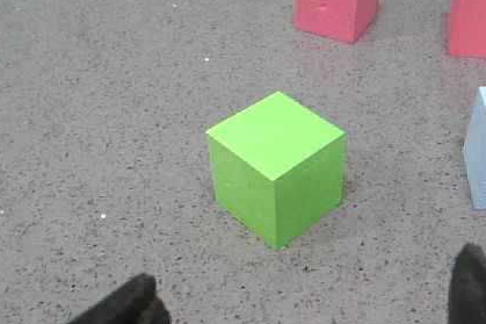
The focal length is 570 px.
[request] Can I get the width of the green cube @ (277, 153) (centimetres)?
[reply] 8.9
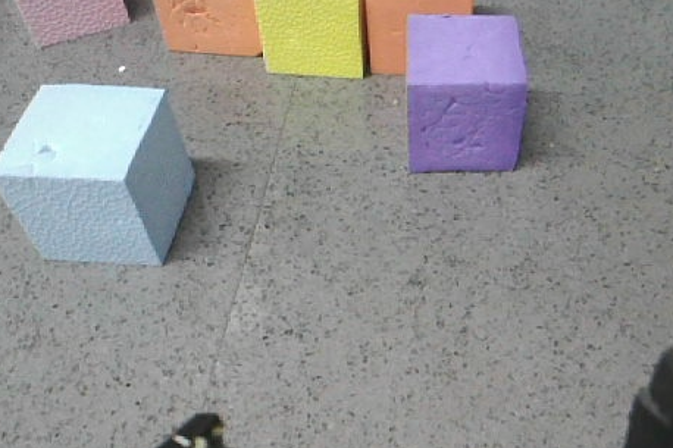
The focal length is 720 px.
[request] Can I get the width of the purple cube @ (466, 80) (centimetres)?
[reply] 5.7
